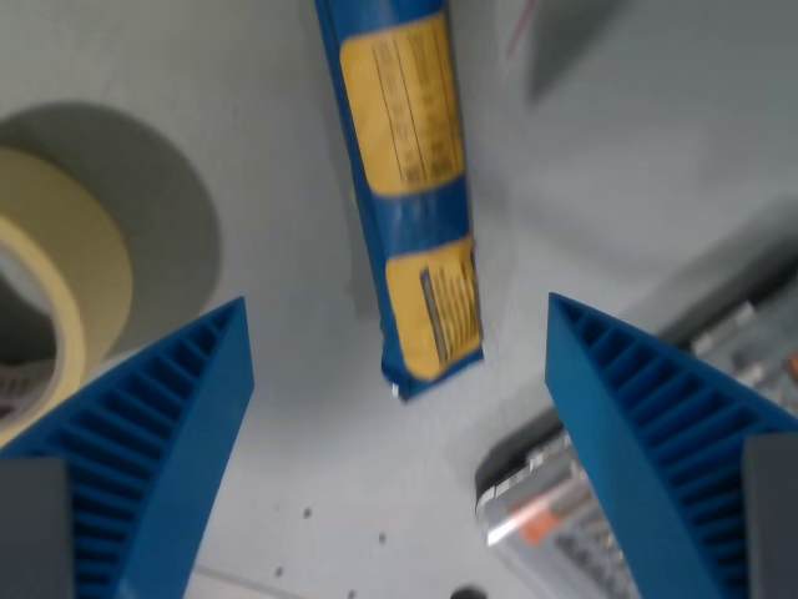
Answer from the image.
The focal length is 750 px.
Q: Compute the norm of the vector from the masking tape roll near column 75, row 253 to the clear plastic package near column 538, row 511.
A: approx. 201 millimetres
